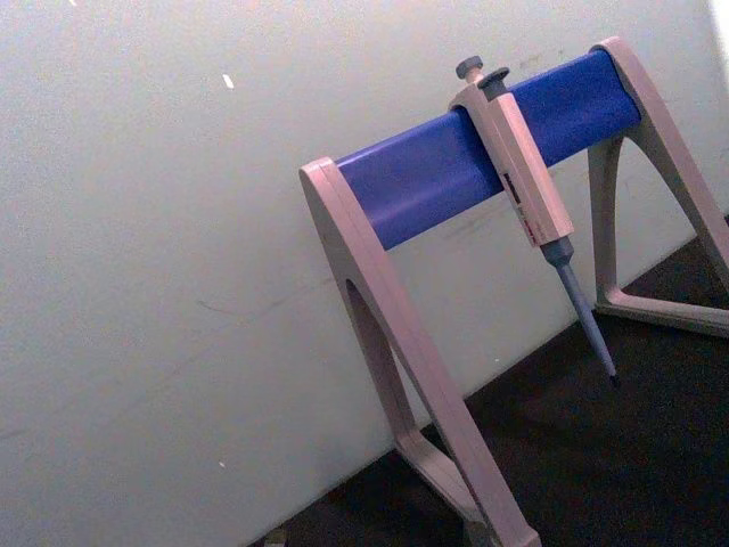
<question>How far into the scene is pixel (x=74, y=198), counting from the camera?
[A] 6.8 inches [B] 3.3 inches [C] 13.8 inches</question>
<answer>C</answer>
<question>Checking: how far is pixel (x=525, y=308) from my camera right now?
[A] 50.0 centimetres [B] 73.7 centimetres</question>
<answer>A</answer>
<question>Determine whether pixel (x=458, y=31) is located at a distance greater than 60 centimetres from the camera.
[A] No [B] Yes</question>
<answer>A</answer>
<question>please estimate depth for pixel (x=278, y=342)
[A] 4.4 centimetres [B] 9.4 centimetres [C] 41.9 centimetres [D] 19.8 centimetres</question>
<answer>C</answer>
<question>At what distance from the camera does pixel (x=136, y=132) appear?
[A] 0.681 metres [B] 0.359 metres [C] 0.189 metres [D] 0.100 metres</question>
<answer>B</answer>
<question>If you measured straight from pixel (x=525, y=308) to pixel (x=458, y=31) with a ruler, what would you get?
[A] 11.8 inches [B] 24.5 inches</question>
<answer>A</answer>
